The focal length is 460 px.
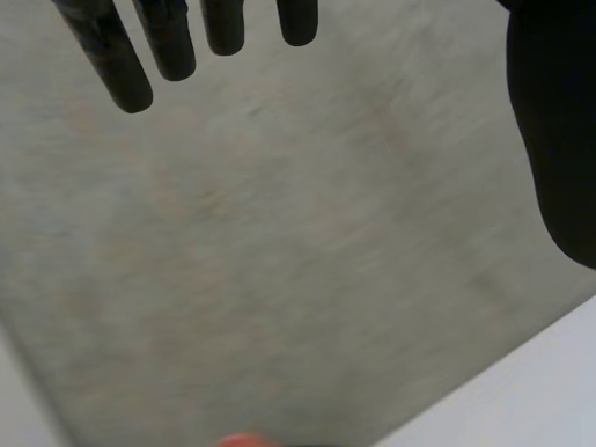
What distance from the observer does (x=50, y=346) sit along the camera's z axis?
61.4 cm

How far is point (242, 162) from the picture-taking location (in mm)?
635

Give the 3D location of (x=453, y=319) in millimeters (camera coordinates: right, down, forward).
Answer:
(221, 136, 643)

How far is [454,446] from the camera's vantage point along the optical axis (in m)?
0.530

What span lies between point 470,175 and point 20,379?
0.659 metres

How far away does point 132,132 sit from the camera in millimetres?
629

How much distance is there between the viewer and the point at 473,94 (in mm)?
657

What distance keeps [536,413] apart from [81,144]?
2.150 ft

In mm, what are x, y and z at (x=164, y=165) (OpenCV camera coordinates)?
(-183, -81, 630)

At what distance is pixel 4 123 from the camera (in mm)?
620

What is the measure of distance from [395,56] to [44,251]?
0.560m

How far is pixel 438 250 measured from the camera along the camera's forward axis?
0.646m

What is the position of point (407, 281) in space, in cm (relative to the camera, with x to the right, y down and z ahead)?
(15.6, 8.2, 64.2)

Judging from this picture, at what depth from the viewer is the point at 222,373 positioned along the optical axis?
0.624 meters

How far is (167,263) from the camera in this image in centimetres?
62.5

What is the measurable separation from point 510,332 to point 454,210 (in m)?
0.195

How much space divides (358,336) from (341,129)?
0.961 feet

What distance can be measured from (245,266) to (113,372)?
0.224 metres
